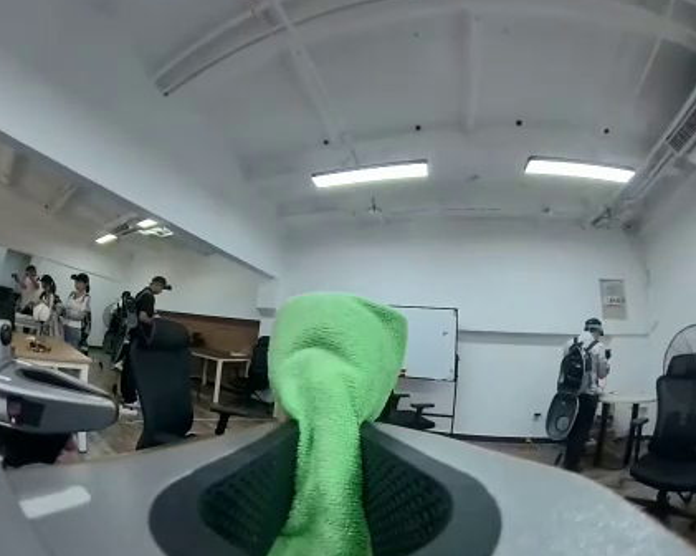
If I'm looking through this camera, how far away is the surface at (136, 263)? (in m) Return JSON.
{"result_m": 5.2}

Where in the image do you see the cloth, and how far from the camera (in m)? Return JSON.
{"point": [329, 384], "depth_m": 0.1}

